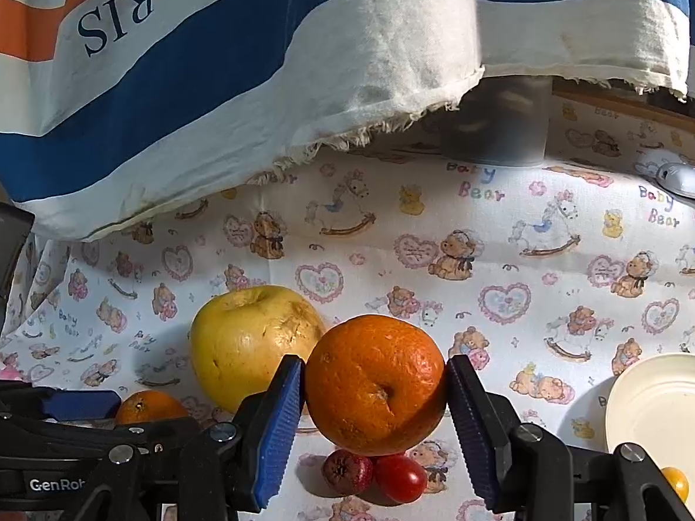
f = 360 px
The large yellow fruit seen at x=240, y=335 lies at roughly 0.179 metres from the camera.
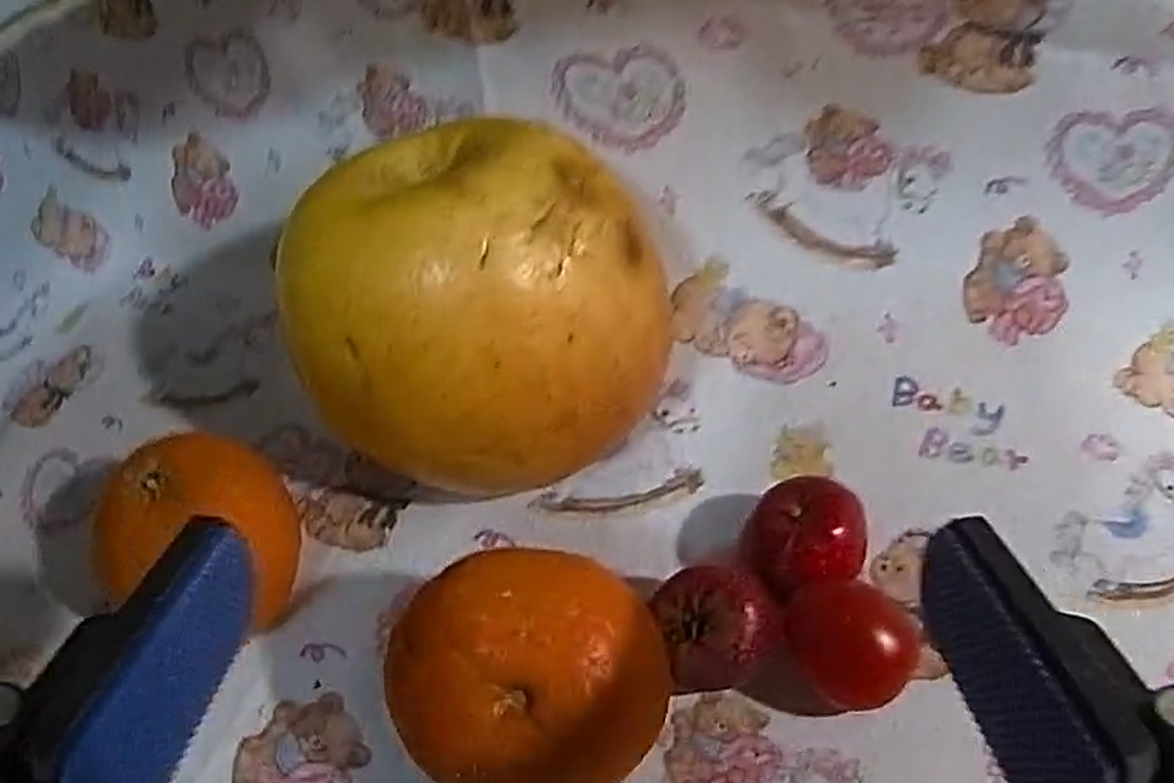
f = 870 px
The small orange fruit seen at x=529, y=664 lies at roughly 0.131 metres from the camera.
